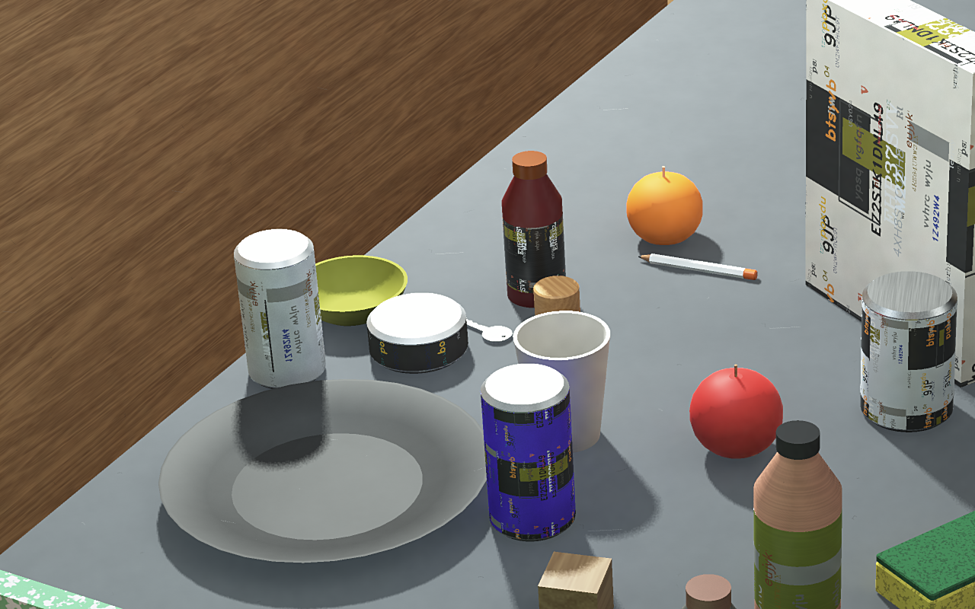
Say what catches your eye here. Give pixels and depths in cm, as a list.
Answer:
- pencil [701, 266]: 224.7 cm
- cup [573, 358]: 195.0 cm

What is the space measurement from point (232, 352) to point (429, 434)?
76.7 cm

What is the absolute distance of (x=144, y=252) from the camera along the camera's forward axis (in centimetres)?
257.0

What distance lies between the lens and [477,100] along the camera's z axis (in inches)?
122.89

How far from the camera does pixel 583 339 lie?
6.617ft

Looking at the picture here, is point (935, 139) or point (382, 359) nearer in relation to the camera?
point (935, 139)

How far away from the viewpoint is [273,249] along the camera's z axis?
2076 millimetres

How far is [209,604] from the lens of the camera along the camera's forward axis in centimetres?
185.6

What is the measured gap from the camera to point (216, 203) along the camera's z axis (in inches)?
104.97

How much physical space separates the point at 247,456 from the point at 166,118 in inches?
24.99

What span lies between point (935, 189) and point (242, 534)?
611mm

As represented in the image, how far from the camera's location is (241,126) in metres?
2.677

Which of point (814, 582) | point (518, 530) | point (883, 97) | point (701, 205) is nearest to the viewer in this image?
point (814, 582)

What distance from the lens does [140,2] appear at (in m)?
2.479

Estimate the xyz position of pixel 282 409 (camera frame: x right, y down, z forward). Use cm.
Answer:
(-16.8, 8.6, 206.1)

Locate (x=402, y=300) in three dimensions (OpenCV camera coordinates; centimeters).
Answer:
(-7.3, -0.4, 216.7)

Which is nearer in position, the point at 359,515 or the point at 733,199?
the point at 359,515

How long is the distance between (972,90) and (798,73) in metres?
0.689
